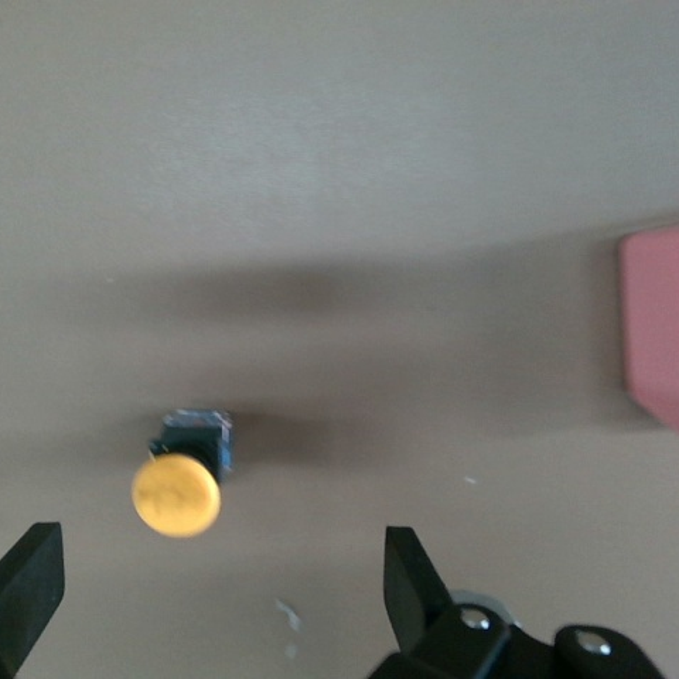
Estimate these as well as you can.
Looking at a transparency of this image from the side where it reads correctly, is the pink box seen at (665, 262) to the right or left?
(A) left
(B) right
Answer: (B) right
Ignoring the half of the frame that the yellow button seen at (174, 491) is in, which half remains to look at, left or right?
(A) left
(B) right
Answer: (B) right
